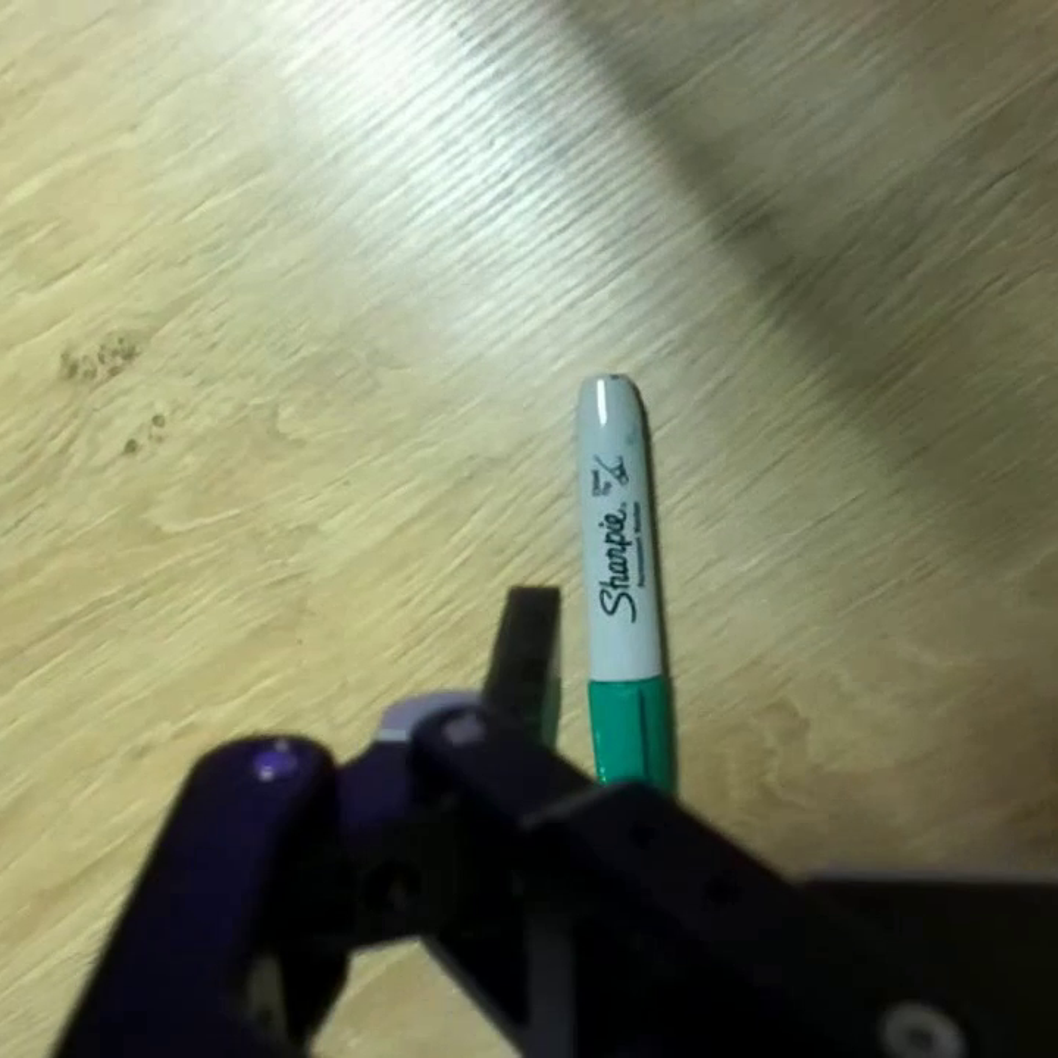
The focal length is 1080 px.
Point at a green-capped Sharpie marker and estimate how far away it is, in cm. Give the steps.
Position in the image: (617, 545)
Endpoints: (583, 587), (661, 582)
Size in the image = sqrt((661 - 583)**2 + (587 - 582)**2) = 78 px
True size ~ 2.3 cm
Distance = focal length * true size / size in the image = 1080 * 2.3 / 78 = 31.8 cm
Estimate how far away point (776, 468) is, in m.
0.316
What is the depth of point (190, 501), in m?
0.332
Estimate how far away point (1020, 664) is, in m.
0.314
